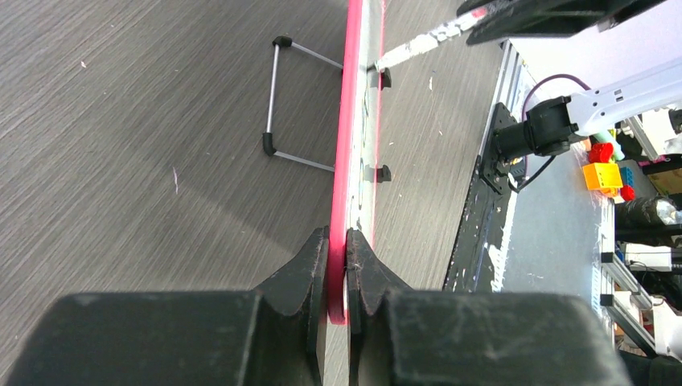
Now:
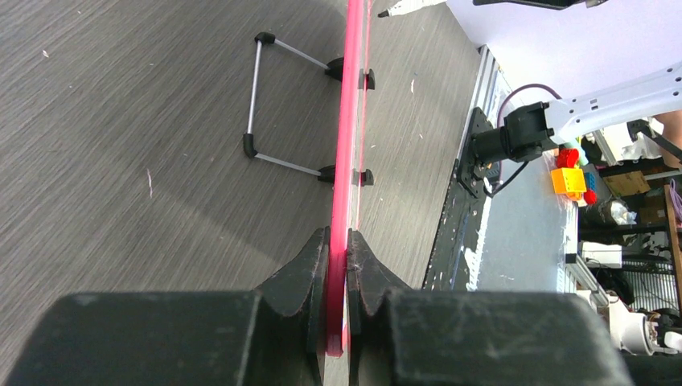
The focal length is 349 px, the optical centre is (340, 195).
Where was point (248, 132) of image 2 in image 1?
[267, 131]
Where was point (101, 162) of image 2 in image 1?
[132, 161]
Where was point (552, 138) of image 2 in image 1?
[578, 133]
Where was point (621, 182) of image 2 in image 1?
[668, 180]
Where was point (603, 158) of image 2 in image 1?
[644, 152]
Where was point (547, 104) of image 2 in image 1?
[569, 98]
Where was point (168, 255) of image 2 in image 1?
[193, 247]
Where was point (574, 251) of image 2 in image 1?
[611, 250]
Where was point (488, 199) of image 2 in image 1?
[513, 195]
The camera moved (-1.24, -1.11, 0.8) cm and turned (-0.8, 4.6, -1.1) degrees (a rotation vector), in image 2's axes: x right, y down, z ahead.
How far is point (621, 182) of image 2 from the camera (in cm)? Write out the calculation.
Match in image 1: (668, 180)
Lens distortion: small
With the camera's turn undone = (668, 180) rotated by (0.8, -4.6, 1.1) degrees = (619, 182)
Shift in x = 619 - 621 = -2 px, too small to triangulate
Depth by eye ~ 427.5 cm
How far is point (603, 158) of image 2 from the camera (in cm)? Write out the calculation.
Match in image 1: (644, 152)
Lens distortion: small
With the camera's turn undone = (644, 152) rotated by (0.8, -4.6, 1.1) degrees = (599, 155)
Shift in x = 599 - 603 = -4 px, too small to triangulate
Depth by eye ~ 143.0 cm
